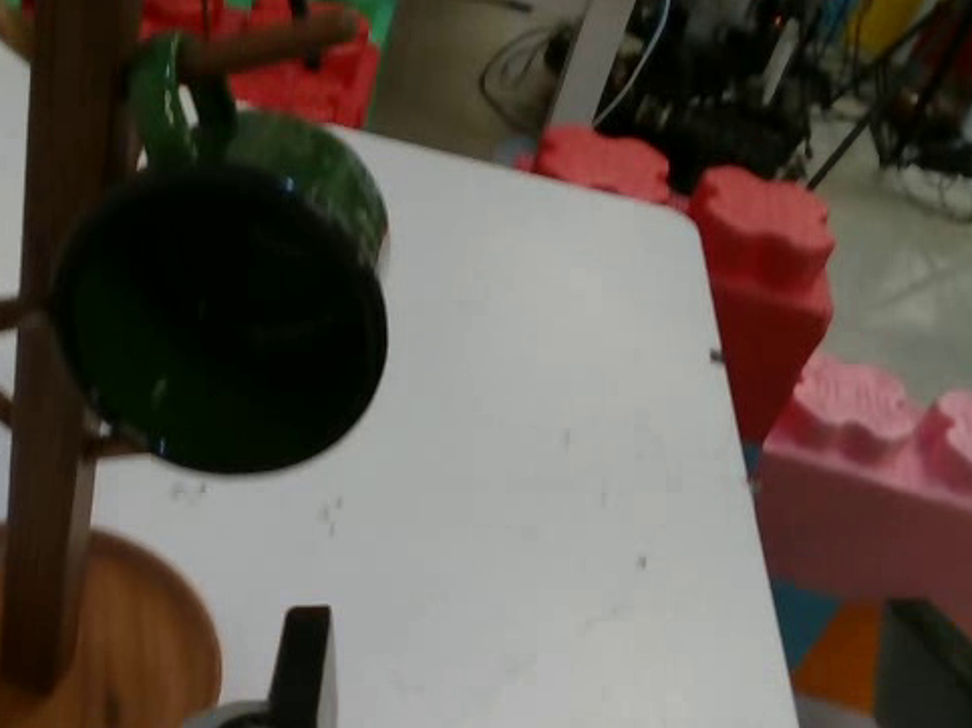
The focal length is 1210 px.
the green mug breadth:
80 millimetres.
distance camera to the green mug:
387 millimetres.
